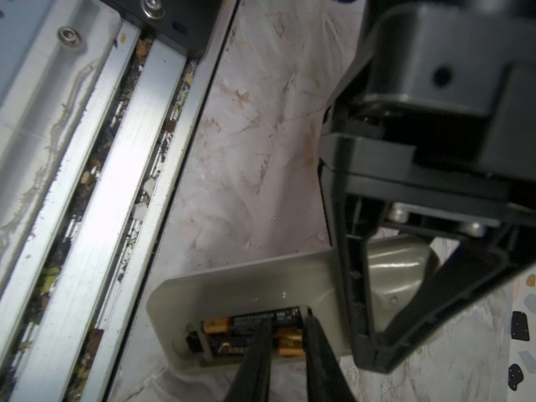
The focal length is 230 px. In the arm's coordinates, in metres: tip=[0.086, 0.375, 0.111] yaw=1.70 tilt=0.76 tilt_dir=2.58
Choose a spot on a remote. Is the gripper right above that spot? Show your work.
Remote: pixel (244, 284)
Where the gripper would land: (284, 329)
Gap right in the picture ≈ -0.015 m
Gap up in the picture ≈ 0.017 m
Picture right, in the arm's axes = (cos(yaw), sin(yaw)) = (cos(1.70), sin(1.70)) = (-0.129, 0.992)
Picture up, in the arm's axes = (-sin(yaw), cos(yaw)) = (-0.992, -0.129)
Move = gap right * picture right + gap up * picture up = -0.015 * (-0.129, 0.992) + 0.017 * (-0.992, -0.129) = (-0.015, -0.017) m
Target = tip + move = (0.086, 0.375) + (-0.015, -0.017) = (0.071, 0.358) m
Distance to move = sqrt((-0.015)^2 + (-0.017)^2) = 0.023 m
Lined up (within 0.02 m)? 0.023 >= 0.02, so no
